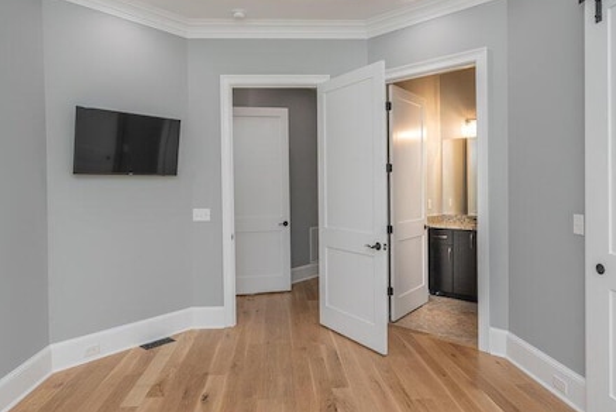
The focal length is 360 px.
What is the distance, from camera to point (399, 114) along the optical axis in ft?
11.4

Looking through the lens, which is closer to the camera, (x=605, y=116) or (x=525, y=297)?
(x=605, y=116)

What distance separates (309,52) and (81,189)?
2.30 m

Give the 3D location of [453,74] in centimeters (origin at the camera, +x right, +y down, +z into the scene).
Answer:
(189, -173, 460)

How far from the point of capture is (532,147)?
251 cm

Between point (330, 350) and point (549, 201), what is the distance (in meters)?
1.96

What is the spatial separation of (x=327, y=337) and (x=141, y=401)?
60.3 inches

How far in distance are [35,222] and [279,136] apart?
8.77ft

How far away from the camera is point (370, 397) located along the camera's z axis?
2.43 metres

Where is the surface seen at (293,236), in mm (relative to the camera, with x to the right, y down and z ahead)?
(-200, 396, 5065)

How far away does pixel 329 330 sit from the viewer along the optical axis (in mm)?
3460

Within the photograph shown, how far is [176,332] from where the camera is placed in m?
3.38

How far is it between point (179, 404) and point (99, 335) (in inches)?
40.3

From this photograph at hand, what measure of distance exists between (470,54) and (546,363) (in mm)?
2264

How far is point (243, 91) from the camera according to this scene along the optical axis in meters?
4.61

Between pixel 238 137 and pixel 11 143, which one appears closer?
pixel 11 143

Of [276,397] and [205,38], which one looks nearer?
[276,397]

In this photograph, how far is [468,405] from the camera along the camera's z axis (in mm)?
2329

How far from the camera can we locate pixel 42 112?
8.22 feet

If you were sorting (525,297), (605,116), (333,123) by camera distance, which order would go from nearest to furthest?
1. (605,116)
2. (525,297)
3. (333,123)

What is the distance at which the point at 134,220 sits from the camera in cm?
304

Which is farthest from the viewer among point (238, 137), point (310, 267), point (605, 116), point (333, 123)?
point (310, 267)

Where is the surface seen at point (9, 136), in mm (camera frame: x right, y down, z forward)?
(-1876, -444, 2213)
